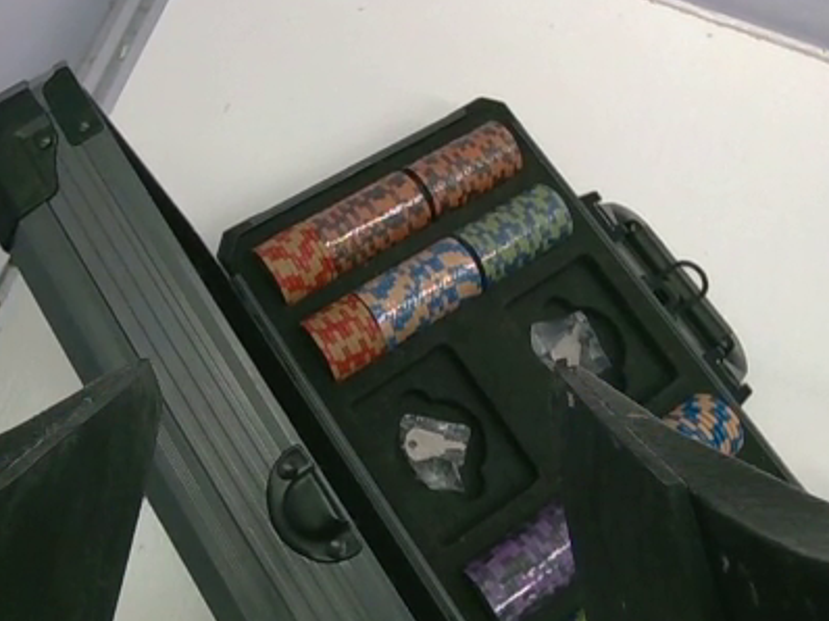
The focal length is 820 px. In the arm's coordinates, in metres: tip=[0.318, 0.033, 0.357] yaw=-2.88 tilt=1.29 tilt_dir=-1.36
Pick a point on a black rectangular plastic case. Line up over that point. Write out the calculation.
Black rectangular plastic case: pixel (323, 559)
Spot straight below the gripper: (318, 466)
Error right in the picture ≈ 0.003 m
Error up in the picture ≈ -0.024 m
Picture right, in the arm's axes = (cos(yaw), sin(yaw)) = (cos(-2.88), sin(-2.88)) = (-0.966, -0.259)
Picture up, in the arm's axes = (-sin(yaw), cos(yaw)) = (0.259, -0.966)
Move = error right × picture right + error up × picture up = 0.003 × (-0.966, -0.259) + (-0.024) × (0.259, -0.966) = (-0.009, 0.022) m
New position = tip + move = (0.318, 0.033) + (-0.009, 0.022) = (0.309, 0.055) m
Length of the move = √((-0.009)² + 0.022²) = 0.024 m
Lined up before moving (within 0.02 m)? 0.024 ≥ 0.02, so no
